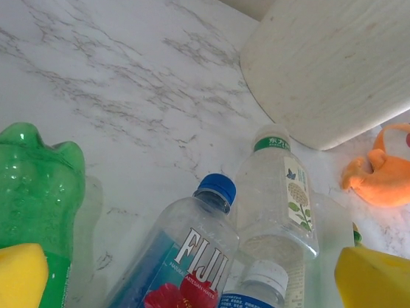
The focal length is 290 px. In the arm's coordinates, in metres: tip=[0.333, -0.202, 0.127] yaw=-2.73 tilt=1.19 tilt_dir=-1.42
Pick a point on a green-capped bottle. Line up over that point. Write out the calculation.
Green-capped bottle: pixel (277, 209)
Spot straight below the gripper: (113, 297)
Offset right in the picture ≈ 0.112 m
Offset up in the picture ≈ 0.071 m
Picture right, in the arm's axes = (cos(yaw), sin(yaw)) = (cos(-2.73), sin(-2.73)) = (-0.916, -0.400)
Picture up, in the arm's axes = (-sin(yaw), cos(yaw)) = (0.400, -0.916)
Move = offset right · picture right + offset up · picture up = 0.112 · (-0.916, -0.400) + 0.071 · (0.400, -0.916) = (-0.074, -0.110) m
New position = tip + move = (0.333, -0.202) + (-0.074, -0.110) = (0.259, -0.312) m
Distance to move = √((-0.074)² + (-0.110)²) = 0.133 m
Lined up before moving (within 0.02 m)? 0.133 ≥ 0.02, so no
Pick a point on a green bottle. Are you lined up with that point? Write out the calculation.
Green bottle: pixel (19, 194)
Spot straight below the gripper: (113, 297)
Offset right in the picture ≈ -0.057 m
Offset up in the picture ≈ 0.037 m
Picture right, in the arm's axes = (cos(yaw), sin(yaw)) = (cos(-2.73), sin(-2.73)) = (-0.916, -0.400)
Picture up, in the arm's axes = (-sin(yaw), cos(yaw)) = (0.400, -0.916)
Move = offset right · picture right + offset up · picture up = -0.057 · (-0.916, -0.400) + 0.037 · (0.400, -0.916) = (0.067, -0.011) m
New position = tip + move = (0.333, -0.202) + (0.067, -0.011) = (0.400, -0.213) m
Distance to move = √(0.067² + (-0.011)²) = 0.068 m
Lined up (within 0.02 m)? 0.068 ≥ 0.02, so no
